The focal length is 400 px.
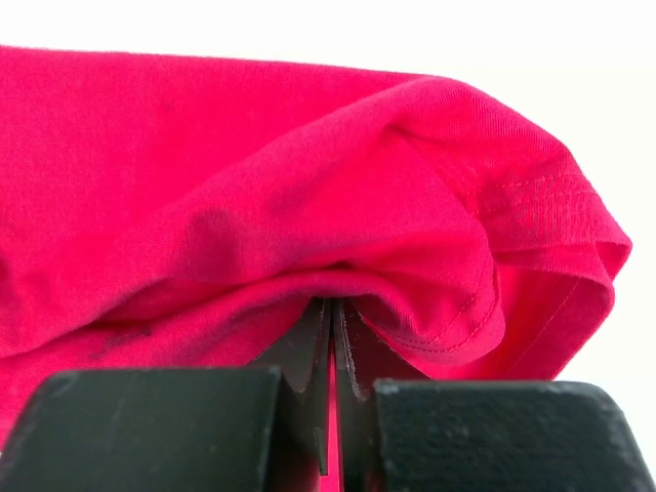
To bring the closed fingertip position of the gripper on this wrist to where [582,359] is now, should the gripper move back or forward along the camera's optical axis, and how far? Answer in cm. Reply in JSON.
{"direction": "forward", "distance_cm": 2.8}

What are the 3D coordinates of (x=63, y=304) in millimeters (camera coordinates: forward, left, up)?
(120, 82, -16)

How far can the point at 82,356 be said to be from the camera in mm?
130

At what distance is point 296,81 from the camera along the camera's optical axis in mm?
116

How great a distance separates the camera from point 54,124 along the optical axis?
11.3 centimetres

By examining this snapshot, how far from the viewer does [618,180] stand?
14.4 centimetres

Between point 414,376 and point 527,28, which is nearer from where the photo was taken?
point 414,376

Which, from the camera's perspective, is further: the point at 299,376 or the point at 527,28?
the point at 527,28

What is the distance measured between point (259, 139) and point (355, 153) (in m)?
0.029

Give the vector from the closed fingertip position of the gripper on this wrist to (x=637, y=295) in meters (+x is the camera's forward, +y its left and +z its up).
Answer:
(0.016, -0.127, 0.000)

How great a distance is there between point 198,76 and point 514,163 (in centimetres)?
9.6

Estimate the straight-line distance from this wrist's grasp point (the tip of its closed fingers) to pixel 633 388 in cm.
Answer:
15.4

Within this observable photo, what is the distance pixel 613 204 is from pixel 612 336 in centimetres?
6.3

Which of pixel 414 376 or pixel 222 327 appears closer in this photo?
pixel 414 376

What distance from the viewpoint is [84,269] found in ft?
0.390

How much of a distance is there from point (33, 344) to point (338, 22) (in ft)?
0.444

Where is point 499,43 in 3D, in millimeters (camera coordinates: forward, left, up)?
(123, -50, 64)

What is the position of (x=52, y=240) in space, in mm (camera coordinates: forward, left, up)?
(119, 85, 4)

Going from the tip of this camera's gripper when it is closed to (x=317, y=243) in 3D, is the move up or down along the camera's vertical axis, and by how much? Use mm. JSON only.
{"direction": "up", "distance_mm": 20}

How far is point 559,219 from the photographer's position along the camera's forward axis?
11.9cm

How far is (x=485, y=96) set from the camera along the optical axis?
0.373ft

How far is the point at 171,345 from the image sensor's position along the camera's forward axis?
127mm

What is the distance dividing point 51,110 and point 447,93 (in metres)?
0.111

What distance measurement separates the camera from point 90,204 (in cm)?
11.8

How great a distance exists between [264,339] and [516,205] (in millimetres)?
92
